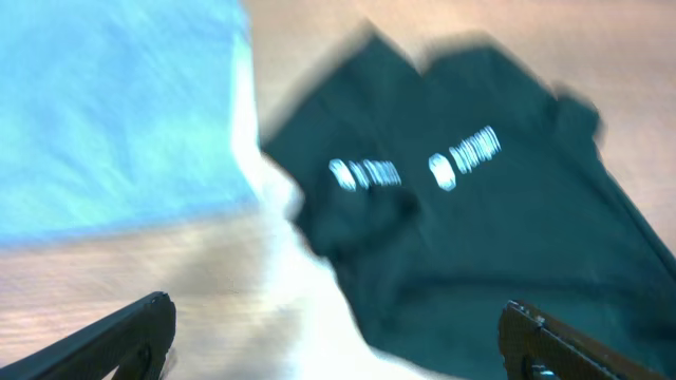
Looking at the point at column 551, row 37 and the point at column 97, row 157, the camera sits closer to the point at column 97, row 157.
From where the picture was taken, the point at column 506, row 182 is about 16.0 inches away.
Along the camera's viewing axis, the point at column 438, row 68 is 16.9 inches out.
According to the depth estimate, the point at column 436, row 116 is 15.7 inches from the camera.
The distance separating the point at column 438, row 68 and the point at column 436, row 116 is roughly 2.9 inches.
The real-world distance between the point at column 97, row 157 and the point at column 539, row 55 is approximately 20.8 inches.
